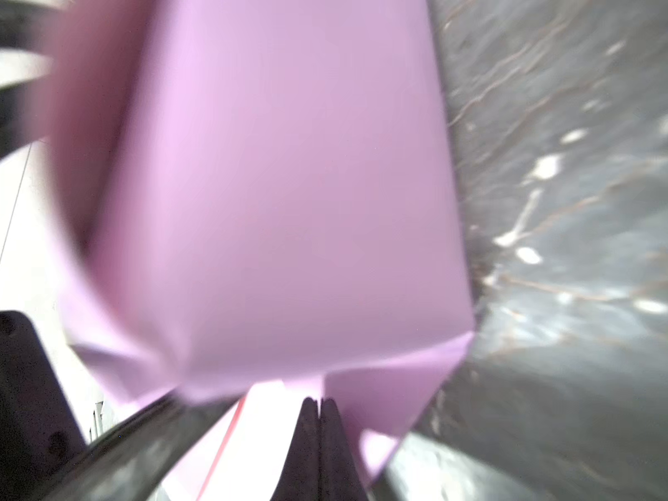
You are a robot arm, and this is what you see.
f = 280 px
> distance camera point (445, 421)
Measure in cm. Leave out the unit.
8
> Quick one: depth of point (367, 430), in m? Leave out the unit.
0.09
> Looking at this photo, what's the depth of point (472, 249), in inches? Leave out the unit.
3
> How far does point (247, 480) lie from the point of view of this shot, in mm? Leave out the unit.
125
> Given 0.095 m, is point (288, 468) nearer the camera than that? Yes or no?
yes
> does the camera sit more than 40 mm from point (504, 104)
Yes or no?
yes
